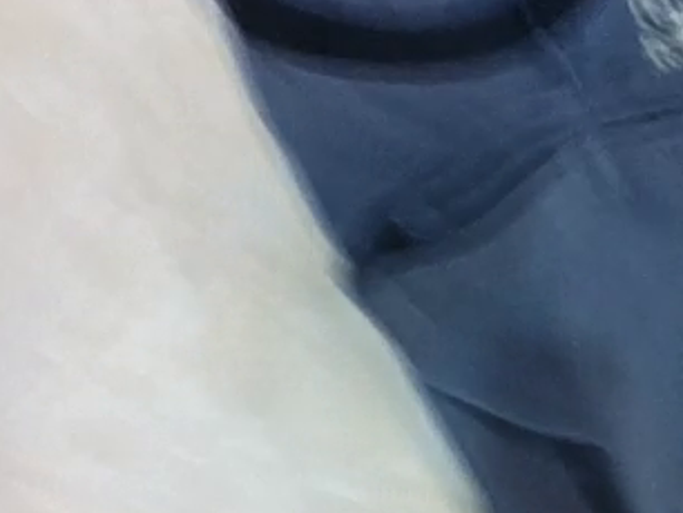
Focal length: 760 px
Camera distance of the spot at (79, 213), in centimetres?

about 26.0 centimetres

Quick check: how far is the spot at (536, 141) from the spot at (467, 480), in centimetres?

about 10.9 centimetres

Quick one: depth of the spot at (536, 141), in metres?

about 0.224 metres

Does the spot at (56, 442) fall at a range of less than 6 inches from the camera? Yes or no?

no

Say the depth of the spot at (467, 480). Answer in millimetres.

about 232 millimetres

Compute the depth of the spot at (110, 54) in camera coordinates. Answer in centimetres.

about 25.7 centimetres

